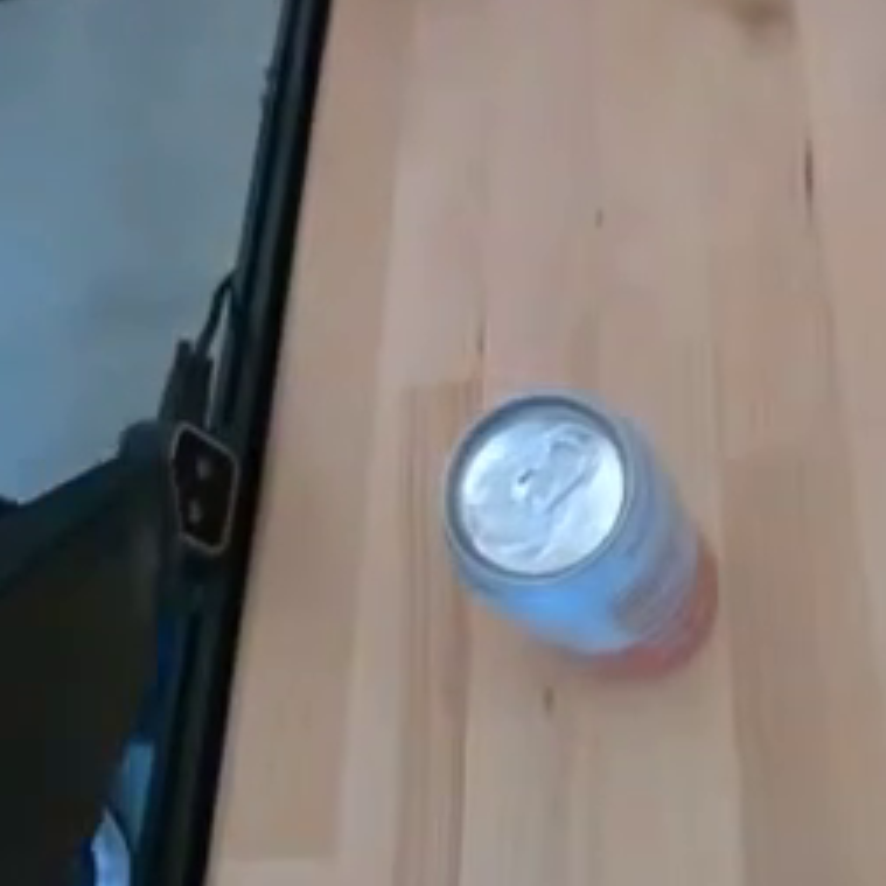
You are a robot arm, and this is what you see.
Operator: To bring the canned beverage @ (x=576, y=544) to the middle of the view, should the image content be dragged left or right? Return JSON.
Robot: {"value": "left"}
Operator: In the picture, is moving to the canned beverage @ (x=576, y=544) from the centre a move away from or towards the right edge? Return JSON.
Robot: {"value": "towards"}
